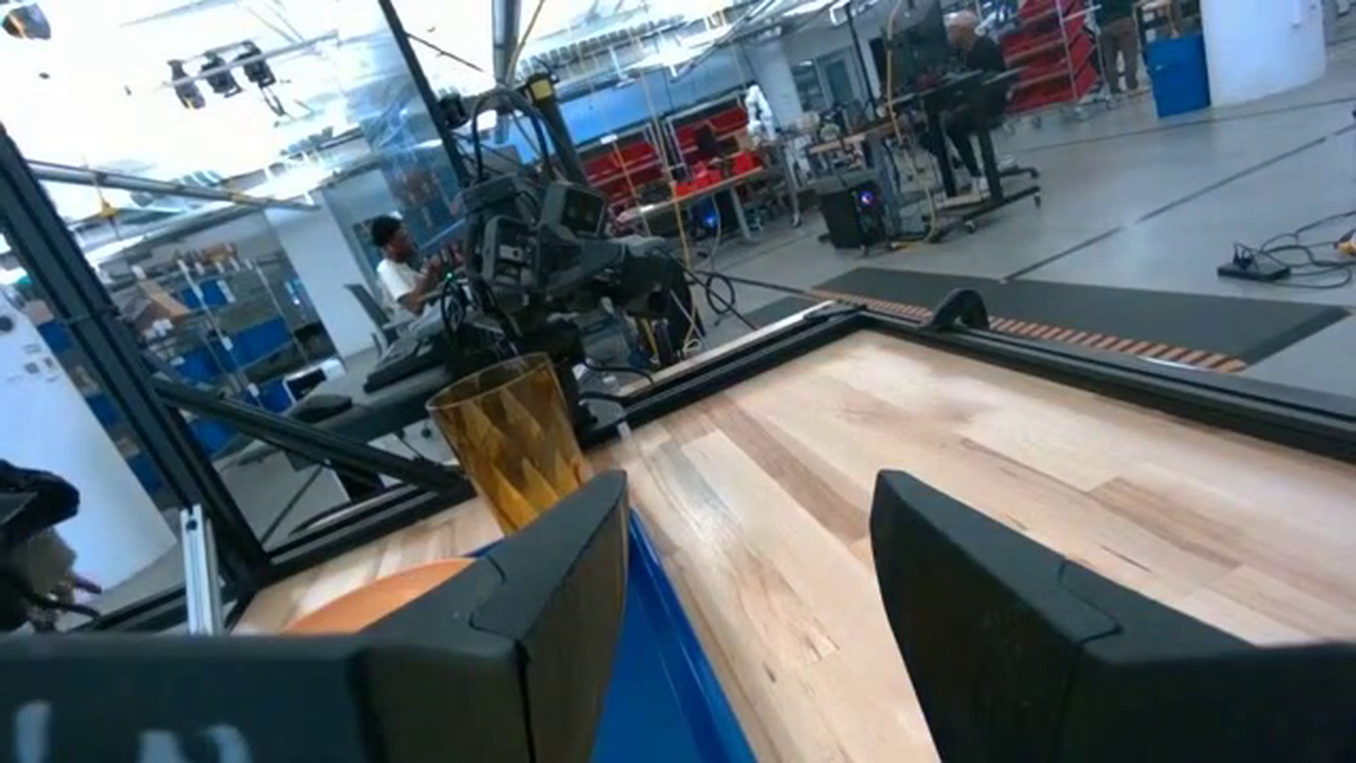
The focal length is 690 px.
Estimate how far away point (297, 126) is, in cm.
485.1
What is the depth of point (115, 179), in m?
4.51
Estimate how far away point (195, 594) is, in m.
0.65
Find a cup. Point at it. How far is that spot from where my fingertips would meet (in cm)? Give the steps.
Where the fingertips would meet: pixel (753, 507), depth: about 10.9 cm
Cup: pixel (509, 441), depth: about 44.7 cm
Ahead = object depth - fingertip depth = 44.7 - 10.9 = 33.8 cm
Right of the fingertips: about -12.4 cm
Down from the fingertips: about 1.6 cm
Distance = sqrt(ahead^2 + right^2 + down^2) = sqrt(33.8^2 + (-12.4)^2 + 1.6^2) = 36.0 cm
